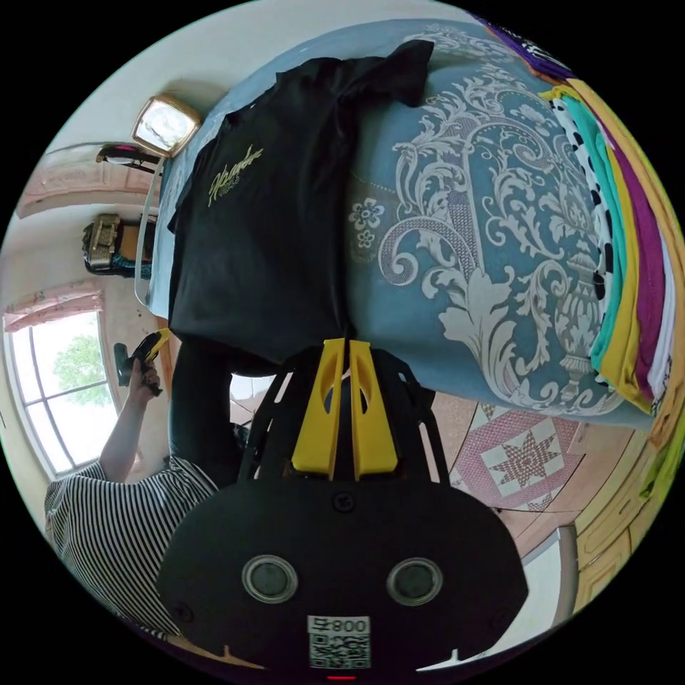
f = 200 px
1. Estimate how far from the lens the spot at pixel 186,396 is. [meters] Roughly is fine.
0.39 meters.
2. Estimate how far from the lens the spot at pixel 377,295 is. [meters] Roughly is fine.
0.21 meters.
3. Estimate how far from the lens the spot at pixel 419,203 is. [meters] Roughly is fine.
0.17 meters.
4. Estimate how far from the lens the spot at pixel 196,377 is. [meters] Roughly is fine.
0.43 meters.
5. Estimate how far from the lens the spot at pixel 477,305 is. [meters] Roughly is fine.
0.16 meters.
